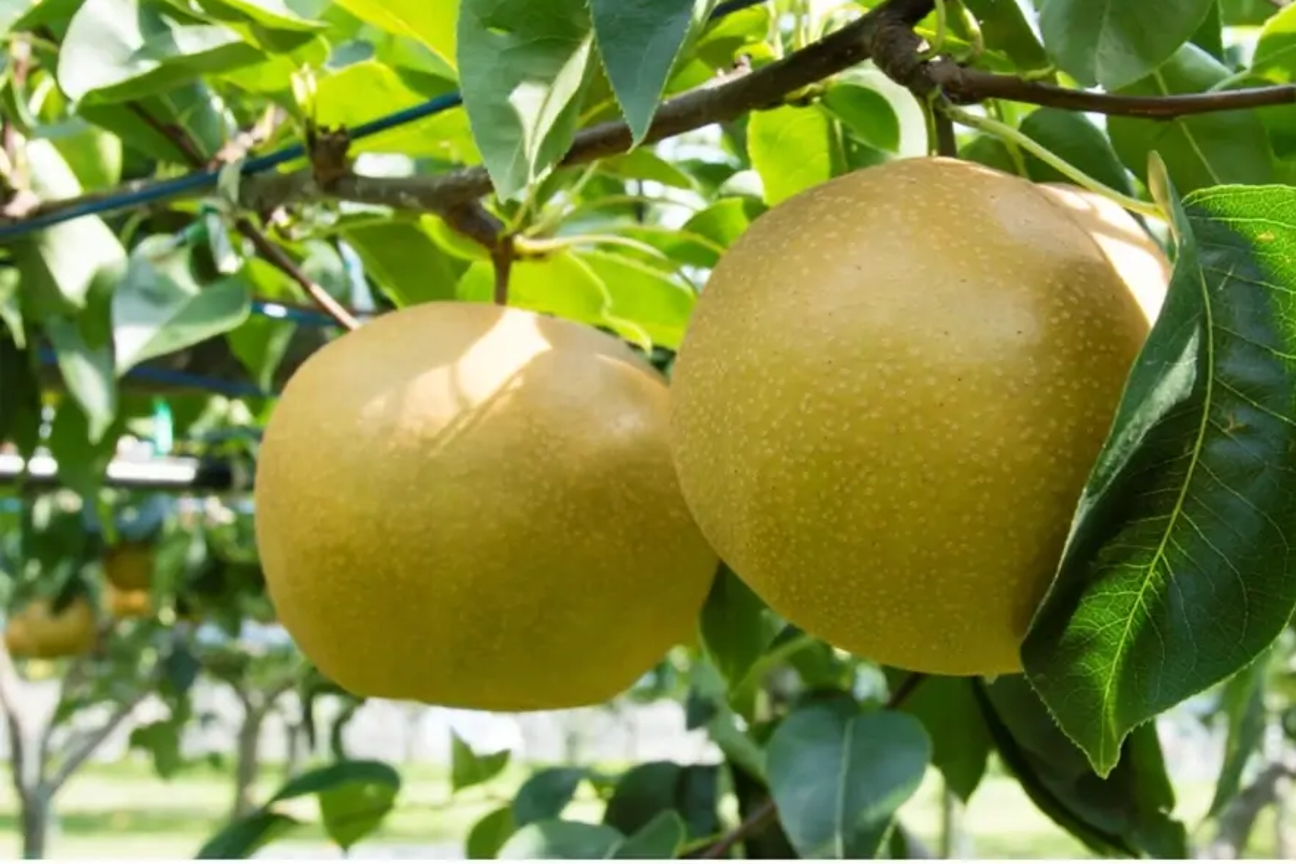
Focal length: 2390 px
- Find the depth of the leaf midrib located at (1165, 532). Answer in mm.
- ~406 millimetres.
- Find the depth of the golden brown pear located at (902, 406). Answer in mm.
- ~417 millimetres.
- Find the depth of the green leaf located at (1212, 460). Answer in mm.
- ~404 millimetres.
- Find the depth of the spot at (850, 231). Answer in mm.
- ~434 millimetres.
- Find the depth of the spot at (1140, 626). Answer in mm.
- ~406 millimetres.
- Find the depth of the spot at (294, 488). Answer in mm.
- ~528 millimetres.
